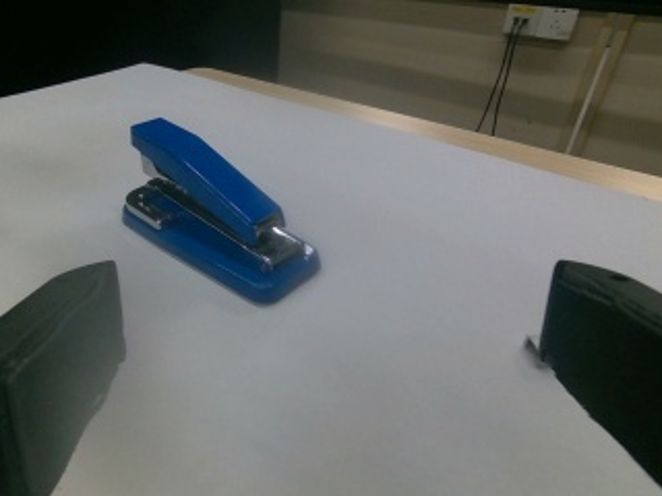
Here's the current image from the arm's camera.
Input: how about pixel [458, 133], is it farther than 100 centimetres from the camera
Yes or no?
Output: No
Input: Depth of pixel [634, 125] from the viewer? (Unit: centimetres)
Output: Somewhere near 128.4 centimetres.
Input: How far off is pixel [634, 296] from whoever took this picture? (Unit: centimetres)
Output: Pixel [634, 296] sits about 7.4 centimetres away.
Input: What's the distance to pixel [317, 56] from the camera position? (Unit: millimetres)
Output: 1597 millimetres, roughly.
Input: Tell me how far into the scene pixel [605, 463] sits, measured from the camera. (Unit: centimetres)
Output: 17.1 centimetres.
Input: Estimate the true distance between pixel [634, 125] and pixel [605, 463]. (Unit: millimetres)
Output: Somewhere around 1386 millimetres.
